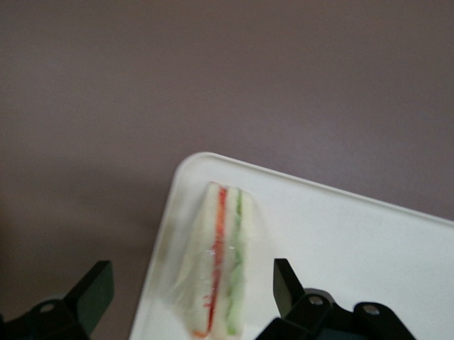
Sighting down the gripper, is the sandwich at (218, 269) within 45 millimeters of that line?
No
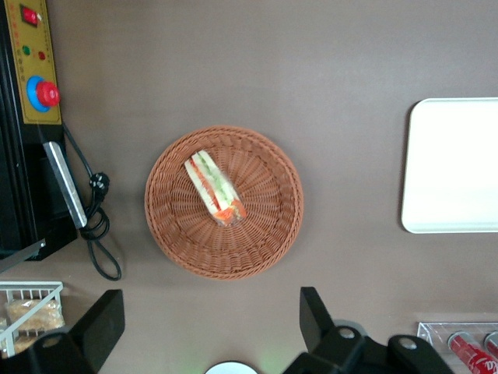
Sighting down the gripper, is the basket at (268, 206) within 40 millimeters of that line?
No
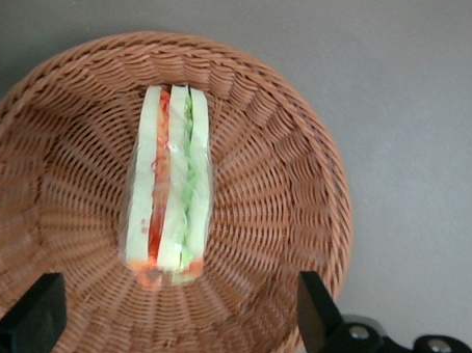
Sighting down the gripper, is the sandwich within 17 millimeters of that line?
No
